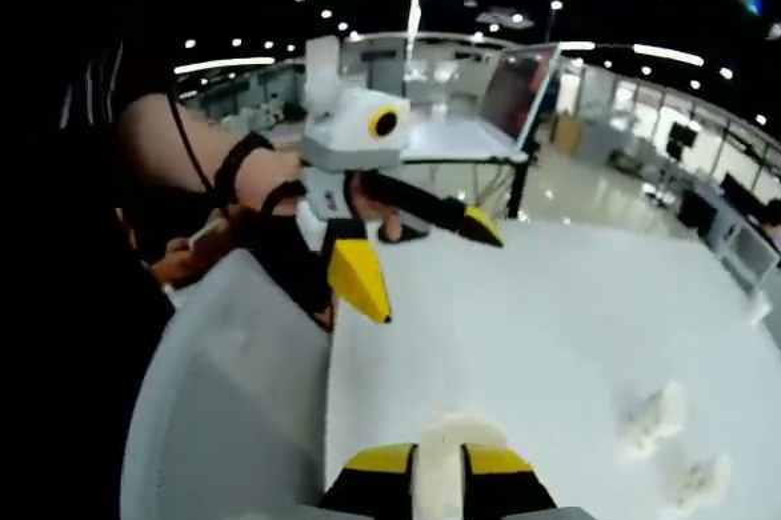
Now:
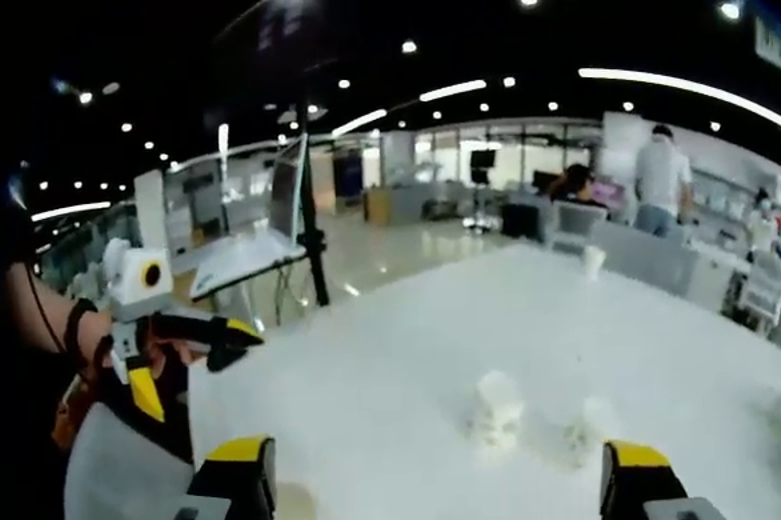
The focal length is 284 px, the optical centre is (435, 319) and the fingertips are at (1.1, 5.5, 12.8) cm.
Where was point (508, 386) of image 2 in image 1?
[682, 404]
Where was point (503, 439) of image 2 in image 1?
[648, 448]
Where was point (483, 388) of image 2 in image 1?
[668, 396]
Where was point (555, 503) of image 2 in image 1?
out of view
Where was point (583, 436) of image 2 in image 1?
[702, 481]
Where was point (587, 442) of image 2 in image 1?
[702, 488]
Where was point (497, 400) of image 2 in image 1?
[673, 416]
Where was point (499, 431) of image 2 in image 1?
[651, 439]
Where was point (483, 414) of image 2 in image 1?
[652, 418]
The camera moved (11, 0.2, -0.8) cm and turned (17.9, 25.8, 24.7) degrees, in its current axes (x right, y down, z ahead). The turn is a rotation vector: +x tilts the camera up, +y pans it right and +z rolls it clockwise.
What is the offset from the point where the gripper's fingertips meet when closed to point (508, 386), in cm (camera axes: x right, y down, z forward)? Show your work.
Match in image 1: (682, 404)
Lens distortion: too large to triangulate
Estimated depth ≈ 28.6 cm
Right of the camera ≈ 7.7 cm
Down from the camera ≈ 7.1 cm
From the fingertips = (right, down, depth) - fingertips = (7.7, 7.1, 28.6) - (1.1, 5.5, 12.8) = (6.6, 1.6, 15.8) cm
Would closing now pinch that exact spot? no
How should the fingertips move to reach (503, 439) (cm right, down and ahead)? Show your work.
Match in image 1: (648, 448)
Lens distortion: too large to triangulate
Estimated depth ≈ 28.8 cm
Right of the camera ≈ 7.4 cm
Down from the camera ≈ 13.2 cm
From the fingertips = (right, down, depth) - fingertips = (7.4, 13.2, 28.8) - (1.1, 5.5, 12.8) = (6.3, 7.7, 16.0) cm
Would closing now pinch that exact spot? no
